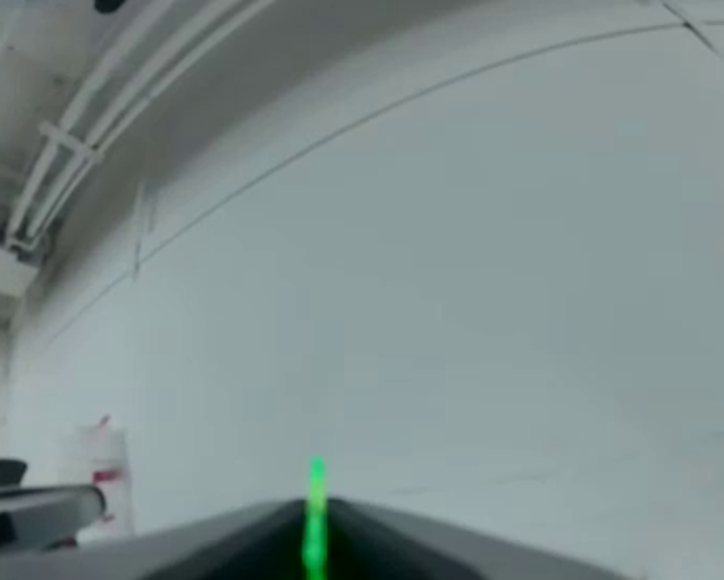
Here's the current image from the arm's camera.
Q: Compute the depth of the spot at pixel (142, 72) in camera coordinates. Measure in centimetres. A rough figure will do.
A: 109 centimetres
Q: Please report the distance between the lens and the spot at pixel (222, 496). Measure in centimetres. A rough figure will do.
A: 80 centimetres
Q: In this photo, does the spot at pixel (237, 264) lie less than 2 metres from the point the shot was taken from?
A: yes
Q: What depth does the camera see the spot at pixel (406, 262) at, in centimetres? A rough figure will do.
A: 80 centimetres
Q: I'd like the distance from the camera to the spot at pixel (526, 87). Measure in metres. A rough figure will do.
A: 0.80 metres
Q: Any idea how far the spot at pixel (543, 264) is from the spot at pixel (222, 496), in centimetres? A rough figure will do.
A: 110 centimetres
